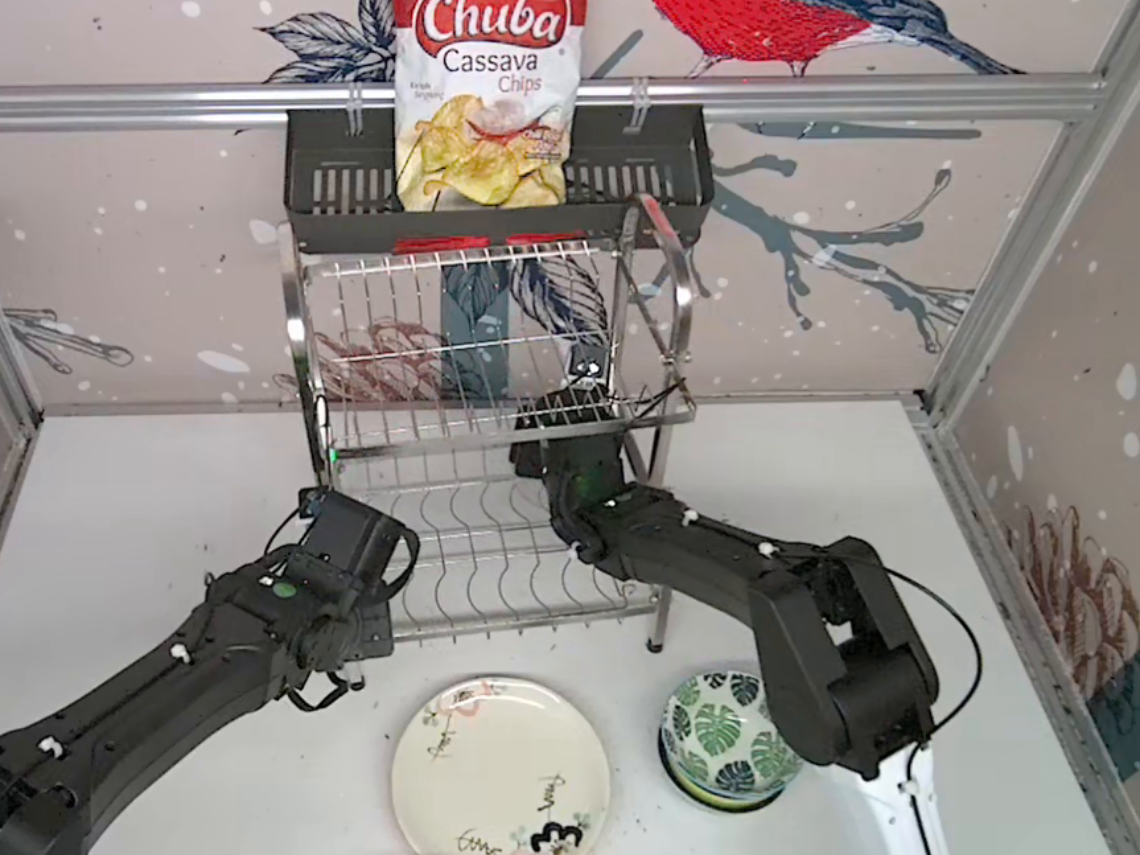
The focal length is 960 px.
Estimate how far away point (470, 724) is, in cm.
91.6
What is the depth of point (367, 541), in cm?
69.7
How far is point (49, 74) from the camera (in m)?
0.94
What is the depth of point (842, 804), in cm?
63.1
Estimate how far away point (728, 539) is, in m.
0.71
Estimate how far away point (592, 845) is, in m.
0.84
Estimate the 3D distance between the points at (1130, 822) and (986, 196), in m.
0.66
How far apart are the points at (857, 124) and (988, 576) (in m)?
0.52
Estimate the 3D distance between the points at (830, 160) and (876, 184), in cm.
6.8
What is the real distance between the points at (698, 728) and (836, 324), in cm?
57.8
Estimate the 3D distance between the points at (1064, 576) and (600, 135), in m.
0.69
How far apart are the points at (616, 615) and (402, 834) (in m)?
0.29
